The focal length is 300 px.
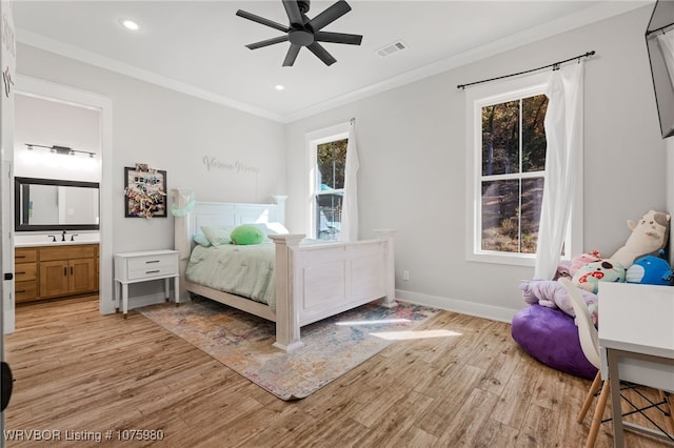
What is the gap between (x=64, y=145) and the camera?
14.6ft

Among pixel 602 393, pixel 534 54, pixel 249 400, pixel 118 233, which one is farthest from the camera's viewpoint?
pixel 118 233

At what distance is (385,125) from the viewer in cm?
402

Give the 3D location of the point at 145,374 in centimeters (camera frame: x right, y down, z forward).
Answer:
(-131, 104, 209)

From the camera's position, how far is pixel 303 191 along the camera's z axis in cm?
511

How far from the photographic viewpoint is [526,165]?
312 centimetres

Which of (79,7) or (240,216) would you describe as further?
(240,216)

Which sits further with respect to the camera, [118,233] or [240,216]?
[240,216]

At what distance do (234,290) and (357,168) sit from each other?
231 cm

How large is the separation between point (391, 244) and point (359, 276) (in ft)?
2.04

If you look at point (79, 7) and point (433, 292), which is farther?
point (433, 292)

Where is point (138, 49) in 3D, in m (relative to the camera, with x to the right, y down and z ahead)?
(-2.11, -1.85, 3.23)

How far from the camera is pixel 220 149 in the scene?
446 cm

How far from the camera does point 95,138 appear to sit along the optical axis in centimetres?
476

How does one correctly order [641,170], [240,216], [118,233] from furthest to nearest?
1. [240,216]
2. [118,233]
3. [641,170]

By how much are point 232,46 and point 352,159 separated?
1.94 metres

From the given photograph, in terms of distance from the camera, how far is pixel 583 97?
2.68 meters

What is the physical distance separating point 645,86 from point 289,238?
3083 mm

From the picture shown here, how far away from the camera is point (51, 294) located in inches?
157

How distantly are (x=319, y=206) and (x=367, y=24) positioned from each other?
9.02 feet

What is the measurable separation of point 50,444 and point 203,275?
2.19m

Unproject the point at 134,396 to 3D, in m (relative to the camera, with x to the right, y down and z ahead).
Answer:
(-1.22, 1.04, 1.83)

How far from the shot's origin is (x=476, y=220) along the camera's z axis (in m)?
3.32
